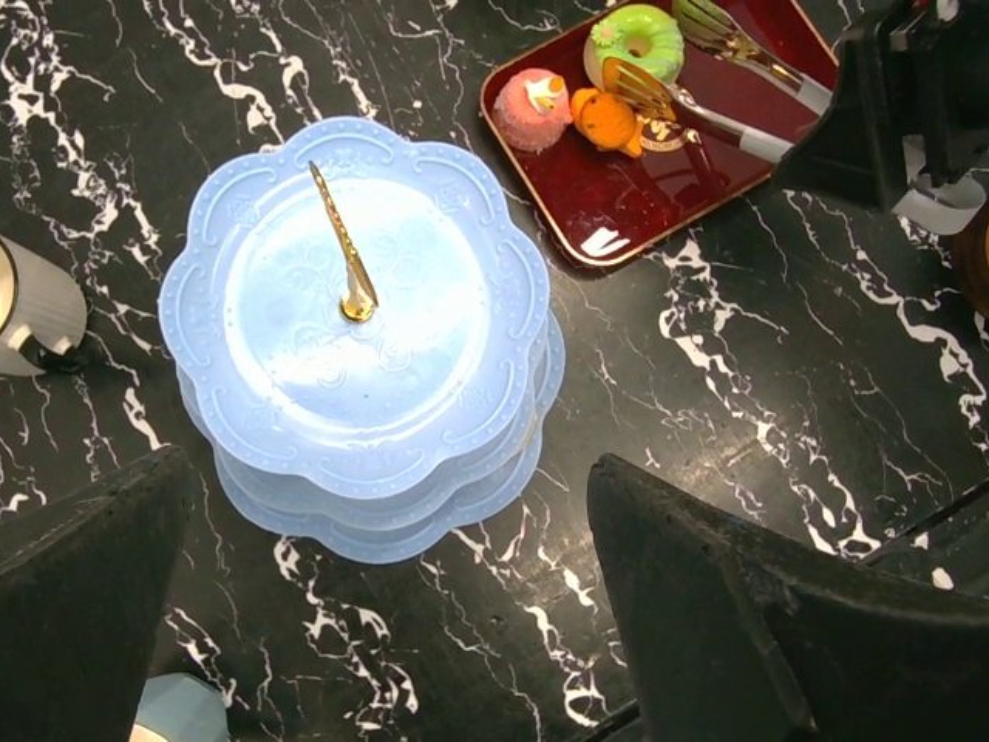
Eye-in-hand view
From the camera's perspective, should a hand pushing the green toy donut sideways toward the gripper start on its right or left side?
Right.
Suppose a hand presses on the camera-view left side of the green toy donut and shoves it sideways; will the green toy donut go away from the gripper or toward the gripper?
Away from the gripper.
